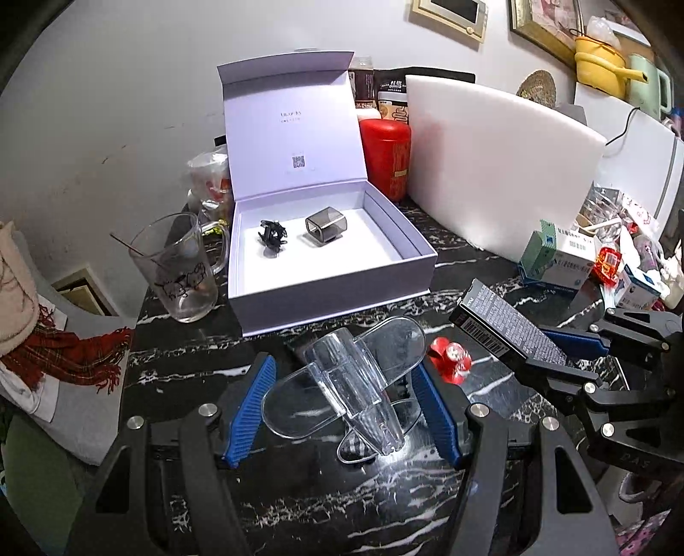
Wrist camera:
### How far is the spot at pixel 502,353 from me, looking through this camera in centimeters?
13.0

### Of the two, the spot at pixel 436,79 and the spot at pixel 367,130, which is closest to the camera?
spot at pixel 436,79

### Of the spot at pixel 283,105 and the spot at pixel 166,329, which has the smaller depth?
spot at pixel 166,329

### What's the distance from my viewpoint to the spot at pixel 333,428 in centimeters?
20.2

### Please tell me the depth of the spot at pixel 400,462 as seen from the camera. [centimeters]
17.7

### What is the true 3D distance from the spot at pixel 502,353 to the spot at pixel 333,428 in centimeters?
14.8

